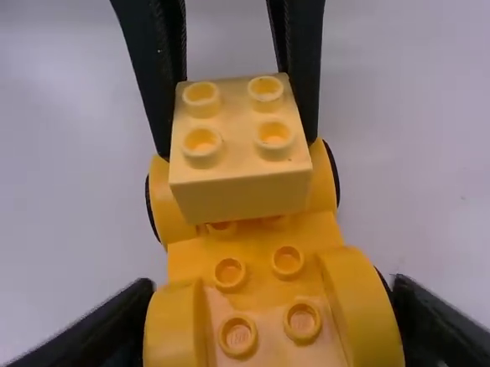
**How far must the arm move sideways so the gripper is aligned with the black wheel at column 331, row 156? (Unit: millimetres) Tell me briefly.**
It comes to 19mm to the right.

**Determine the displacement, expressed in the gripper frame, that brings the fingertips to the small yellow plastic brick at column 241, row 166. (Unit: millimetres) Tell me briefly.**
It needs 7mm to the left, 42mm up and 3mm back.

**Robot, how far forward along the gripper's pointing direction is the black wheel at column 331, row 156 from your fingertips? (Unit: millimetres) Tell me briefly.**
It's 29mm.

**As the gripper's camera sees it, which way, up or down, to aim at the black wheel at column 331, row 156? Use a full sentence.**
It has to go up to point at the black wheel at column 331, row 156.

